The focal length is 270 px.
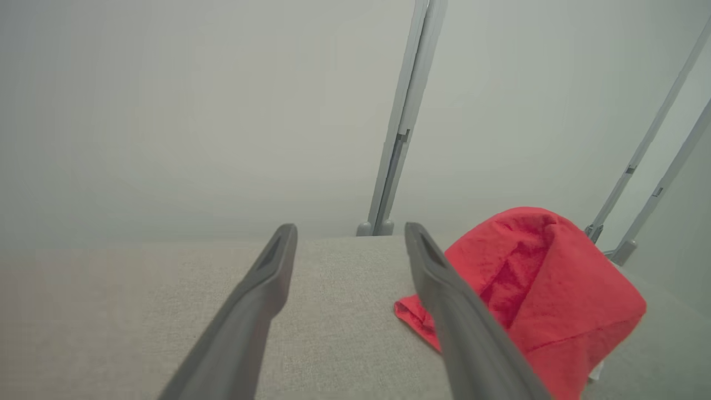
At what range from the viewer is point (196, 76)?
47.6 centimetres

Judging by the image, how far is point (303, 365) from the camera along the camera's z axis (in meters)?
0.224

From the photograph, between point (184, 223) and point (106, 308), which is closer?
point (106, 308)

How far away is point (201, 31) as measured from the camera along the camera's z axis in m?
0.449

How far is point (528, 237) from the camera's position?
0.900 feet

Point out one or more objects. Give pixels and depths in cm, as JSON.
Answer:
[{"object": "garment", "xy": [544, 300], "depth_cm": 22.9}]

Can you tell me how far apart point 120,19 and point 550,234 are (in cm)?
66.6

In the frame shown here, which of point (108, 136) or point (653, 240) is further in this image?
point (653, 240)

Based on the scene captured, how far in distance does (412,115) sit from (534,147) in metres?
0.423

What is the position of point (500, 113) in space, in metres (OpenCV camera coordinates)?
(0.388, -0.263, 0.718)

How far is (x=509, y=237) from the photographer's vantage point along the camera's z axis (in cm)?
27.5

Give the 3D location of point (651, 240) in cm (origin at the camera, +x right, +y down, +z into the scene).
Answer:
(119.2, 11.9, 102.9)

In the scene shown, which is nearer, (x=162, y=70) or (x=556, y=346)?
(x=556, y=346)

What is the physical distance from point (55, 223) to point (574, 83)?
4.197 ft

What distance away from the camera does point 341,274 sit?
34.2cm

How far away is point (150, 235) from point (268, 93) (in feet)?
1.287

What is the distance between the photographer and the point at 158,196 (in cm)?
54.4

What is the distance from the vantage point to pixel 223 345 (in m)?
0.060
